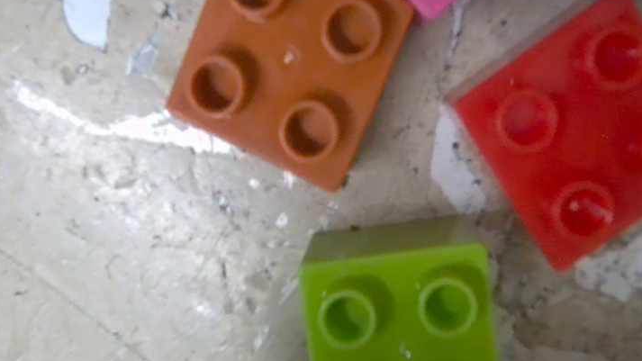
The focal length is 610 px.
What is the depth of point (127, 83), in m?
0.121
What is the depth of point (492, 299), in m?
0.120
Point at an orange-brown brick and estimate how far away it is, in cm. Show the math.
Position in the image: (296, 44)
Edge pixels: (199, 18), (379, 99)
Size in the image = √((379 − 199)² + (99 − 18)²) = 197 px
Actual size ≈ 3.2 cm
Distance from the camera = focal length × actual size / size in the image = 610 × 3.2 / 197 = 9.9 cm
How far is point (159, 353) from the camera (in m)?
0.126
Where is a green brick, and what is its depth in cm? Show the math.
Position in the image: (392, 284)
Edge pixels: (308, 344), (492, 325)
Size in the image = √((492 − 308)² + (344 − 325)²) = 185 px
Actual size ≈ 3.1 cm
Distance from the camera = focal length × actual size / size in the image = 610 × 3.1 / 185 = 10.2 cm
